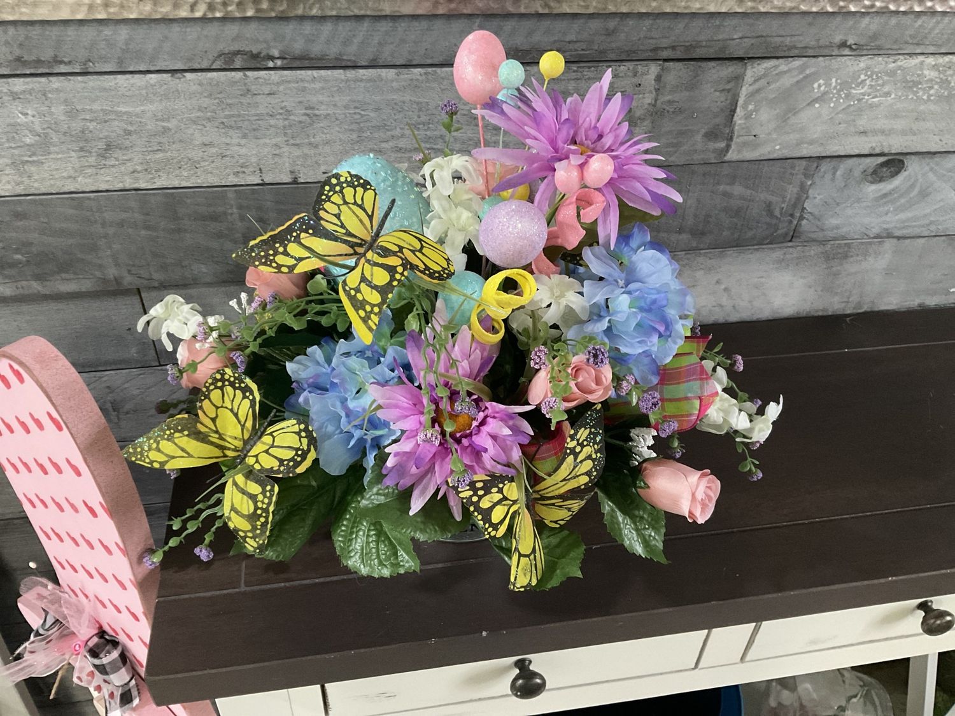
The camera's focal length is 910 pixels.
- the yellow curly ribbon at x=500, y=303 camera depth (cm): 65.3
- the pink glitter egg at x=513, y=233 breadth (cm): 5.0
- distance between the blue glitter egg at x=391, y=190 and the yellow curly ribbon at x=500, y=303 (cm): 16.4
